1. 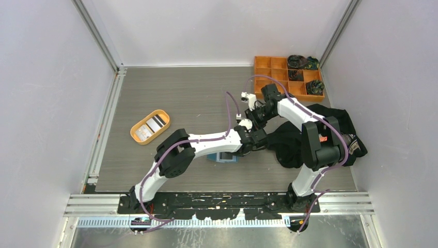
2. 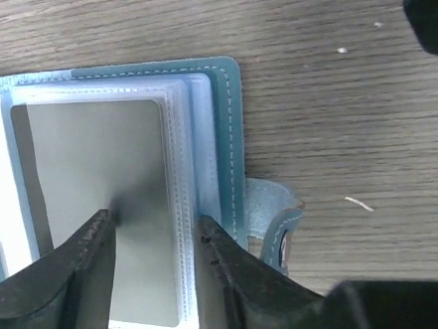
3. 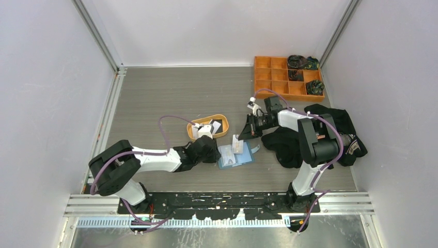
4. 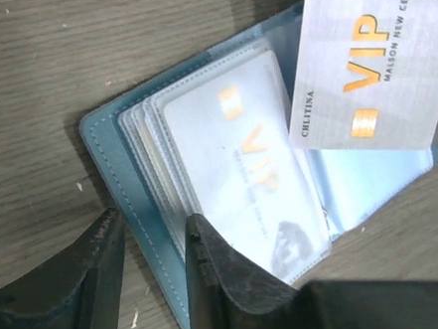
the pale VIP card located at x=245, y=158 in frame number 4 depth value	16 centimeters
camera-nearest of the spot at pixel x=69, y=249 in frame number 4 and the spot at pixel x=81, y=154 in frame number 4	the spot at pixel x=69, y=249 in frame number 4
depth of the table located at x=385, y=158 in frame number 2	14 centimeters
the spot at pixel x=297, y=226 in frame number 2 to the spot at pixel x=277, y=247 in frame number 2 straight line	1 centimeter
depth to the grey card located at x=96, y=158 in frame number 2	14 centimeters
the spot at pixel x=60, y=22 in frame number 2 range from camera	14 centimeters
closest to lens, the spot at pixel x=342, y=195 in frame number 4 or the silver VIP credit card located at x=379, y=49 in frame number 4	the silver VIP credit card located at x=379, y=49 in frame number 4
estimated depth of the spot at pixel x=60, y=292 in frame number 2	7 centimeters
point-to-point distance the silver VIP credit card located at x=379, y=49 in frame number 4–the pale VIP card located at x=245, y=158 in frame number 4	6 centimeters
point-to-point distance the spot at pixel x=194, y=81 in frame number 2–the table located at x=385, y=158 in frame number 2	7 centimeters
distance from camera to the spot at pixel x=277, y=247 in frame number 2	15 centimeters
